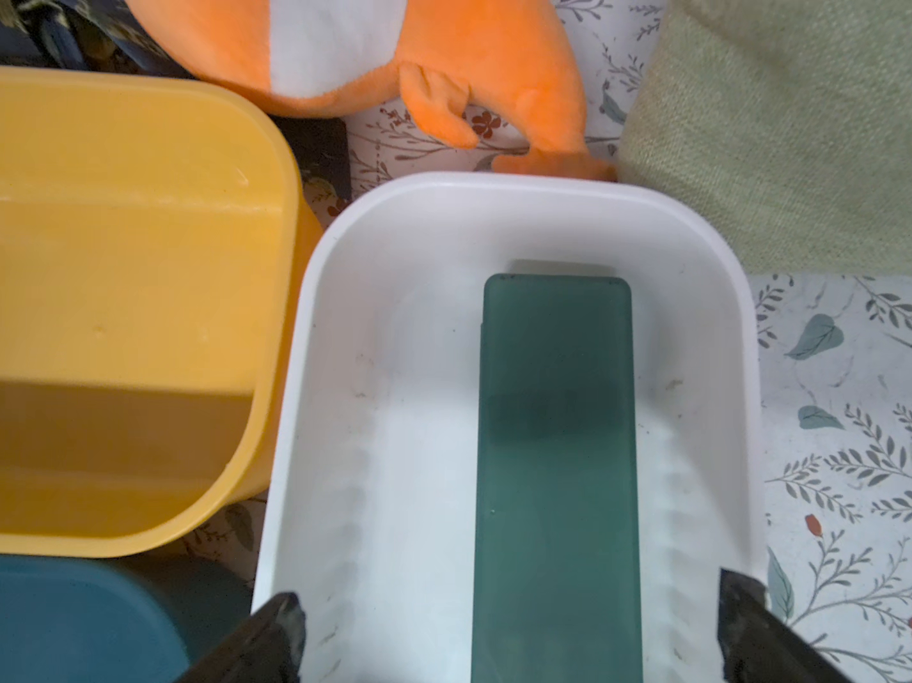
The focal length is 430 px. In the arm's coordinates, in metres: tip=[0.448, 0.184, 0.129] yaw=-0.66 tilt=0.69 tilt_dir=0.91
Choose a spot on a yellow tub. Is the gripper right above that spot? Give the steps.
Yellow tub: pixel (109, 225)
Where the gripper would land: (513, 560)
Gap right in the picture: about -0.213 m
Gap up in the picture: about 0.149 m
Picture right, in the arm's axes = (cos(yaw), sin(yaw)) = (cos(-0.66), sin(-0.66)) = (0.790, -0.613)
Picture up, in the arm's axes = (-sin(yaw), cos(yaw)) = (0.613, 0.790)
Move = gap right * picture right + gap up * picture up = -0.213 * (0.790, -0.613) + 0.149 * (0.613, 0.790) = (-0.077, 0.248) m
Goal = tip + move = (0.448, 0.184) + (-0.077, 0.248) = (0.371, 0.432) m
Distance to move = sqrt((-0.077)^2 + 0.248^2) = 0.260 m
Lined up (within 0.02 m)? 0.260 >= 0.02, so no
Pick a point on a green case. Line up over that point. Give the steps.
Green case: pixel (557, 682)
Where the gripper would land: (513, 560)
Gap right in the picture: about 0.017 m
Gap up in the picture: about -0.040 m
Picture right, in the arm's axes = (cos(yaw), sin(yaw)) = (cos(-0.66), sin(-0.66)) = (0.790, -0.613)
Picture up, in the arm's axes = (-sin(yaw), cos(yaw)) = (0.613, 0.790)
Move = gap right * picture right + gap up * picture up = 0.017 * (0.790, -0.613) + (-0.040) * (0.613, 0.790) = (-0.011, -0.042) m
Goal = tip + move = (0.448, 0.184) + (-0.011, -0.042) = (0.437, 0.142) m
Distance to move = sqrt((-0.011)^2 + (-0.042)^2) = 0.043 m
Already lined up (within 0.02 m)? 0.043 >= 0.02, so no
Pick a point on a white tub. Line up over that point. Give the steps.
White tub: pixel (369, 520)
Where the gripper would land: (513, 560)
Gap right in the picture: about -0.067 m
Gap up in the picture: about 0.011 m
Picture right, in the arm's axes = (cos(yaw), sin(yaw)) = (cos(-0.66), sin(-0.66)) = (0.790, -0.613)
Picture up, in the arm's axes = (-sin(yaw), cos(yaw)) = (0.613, 0.790)
Move = gap right * picture right + gap up * picture up = -0.067 * (0.790, -0.613) + 0.011 * (0.613, 0.790) = (-0.046, 0.050) m
Goal = tip + move = (0.448, 0.184) + (-0.046, 0.050) = (0.402, 0.234) m
Distance to move = sqrt((-0.046)^2 + 0.050^2) = 0.068 m
Already lined up (within 0.02 m)? 0.068 >= 0.02, so no
